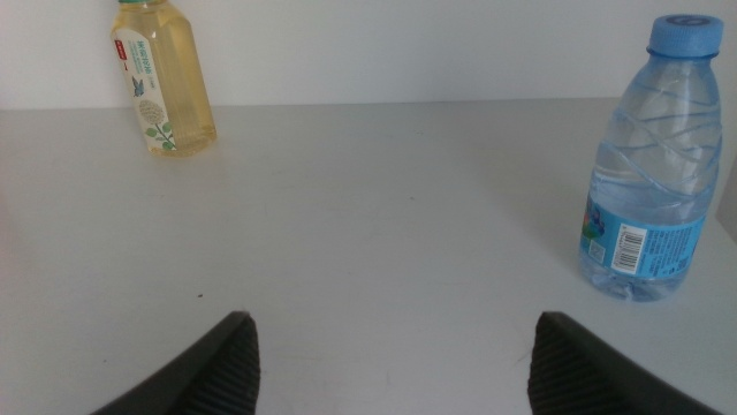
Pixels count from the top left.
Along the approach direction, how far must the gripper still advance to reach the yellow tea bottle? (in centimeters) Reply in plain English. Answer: To be level with the yellow tea bottle, the gripper must still advance 40.2 cm.
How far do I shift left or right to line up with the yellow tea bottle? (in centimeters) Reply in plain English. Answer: To be in line with the yellow tea bottle, the fingertips should slide 20.0 cm to the left.
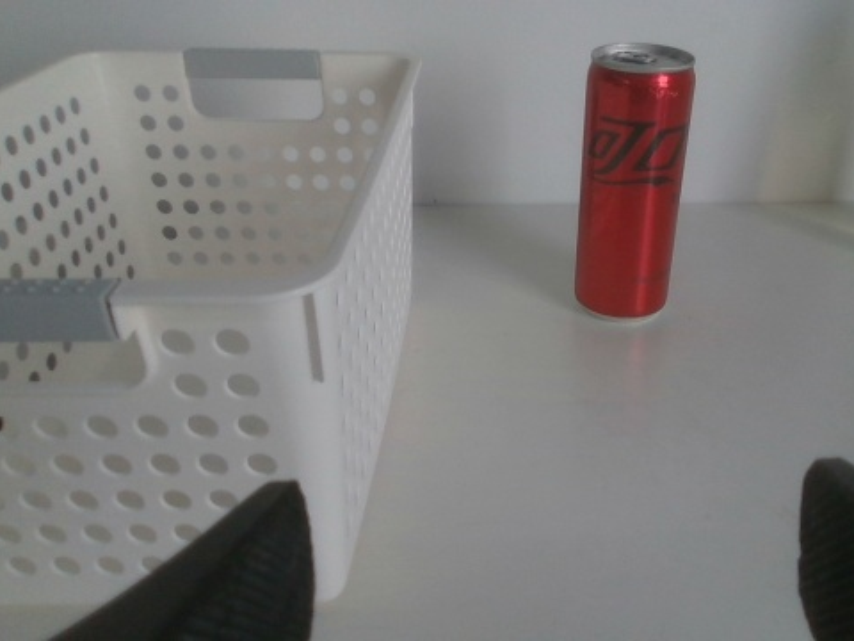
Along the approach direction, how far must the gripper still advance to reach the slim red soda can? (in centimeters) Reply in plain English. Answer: To be level with the slim red soda can, the gripper must still advance 31.3 cm.
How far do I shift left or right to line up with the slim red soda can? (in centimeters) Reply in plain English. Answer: To be in line with the slim red soda can, the fingertips should slide 4.8 cm to the right.
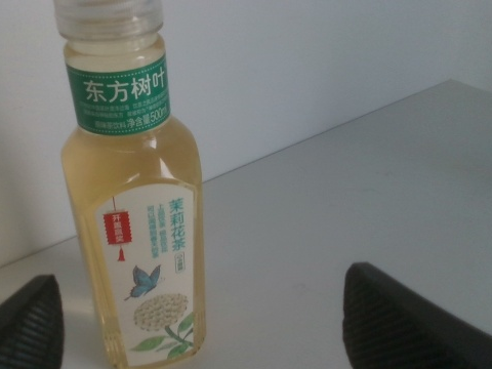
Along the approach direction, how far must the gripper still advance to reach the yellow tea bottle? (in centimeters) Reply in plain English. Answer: To be level with the yellow tea bottle, the gripper must still advance 8.5 cm.
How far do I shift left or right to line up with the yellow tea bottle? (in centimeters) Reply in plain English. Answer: To be in line with the yellow tea bottle, the fingertips should slide 2.9 cm to the left.
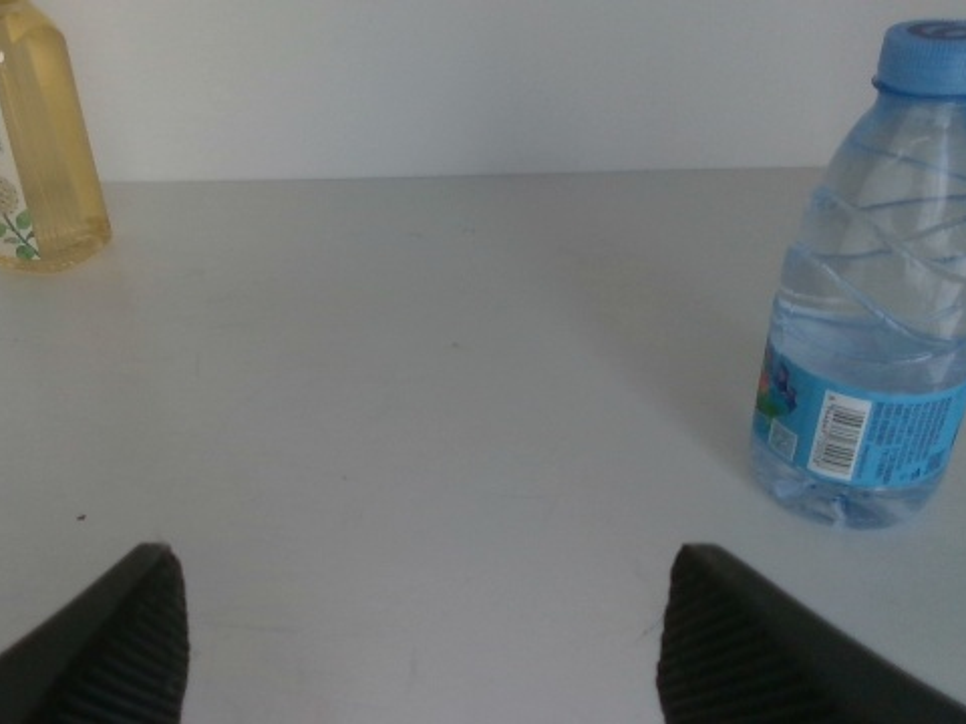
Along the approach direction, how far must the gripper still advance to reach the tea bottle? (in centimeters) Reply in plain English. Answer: To be level with the tea bottle, the gripper must still advance 39.8 cm.
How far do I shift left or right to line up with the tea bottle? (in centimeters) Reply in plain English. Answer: To be in line with the tea bottle, the fingertips should slide 20.2 cm to the left.
